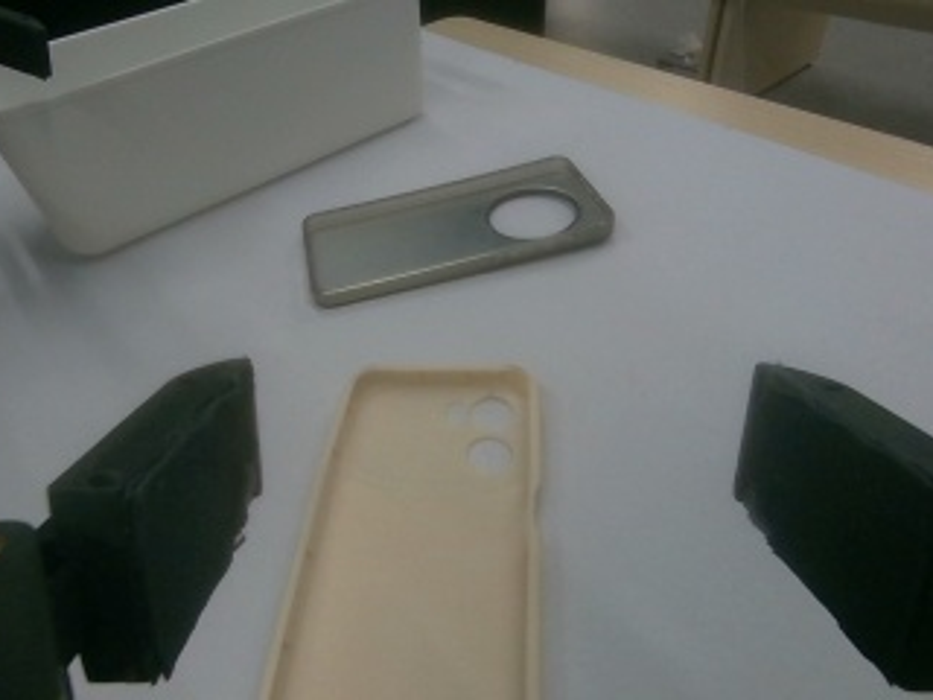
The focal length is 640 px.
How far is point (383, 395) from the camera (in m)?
0.276
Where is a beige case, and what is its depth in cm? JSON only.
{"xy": [412, 602], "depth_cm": 20.9}
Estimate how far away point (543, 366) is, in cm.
28.2
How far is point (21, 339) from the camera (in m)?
0.330
